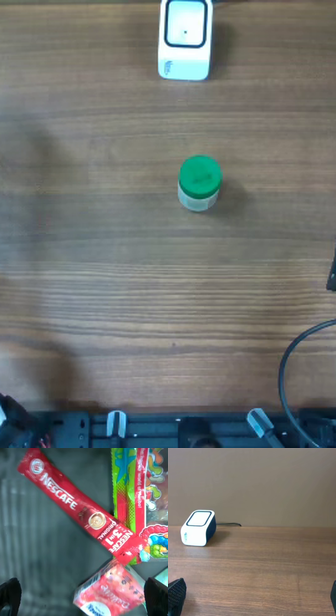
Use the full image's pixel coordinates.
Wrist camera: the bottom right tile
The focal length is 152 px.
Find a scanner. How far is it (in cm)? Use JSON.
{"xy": [198, 528], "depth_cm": 48.6}
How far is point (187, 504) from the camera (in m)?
0.620
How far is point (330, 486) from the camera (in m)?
0.541
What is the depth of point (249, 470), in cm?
53.9
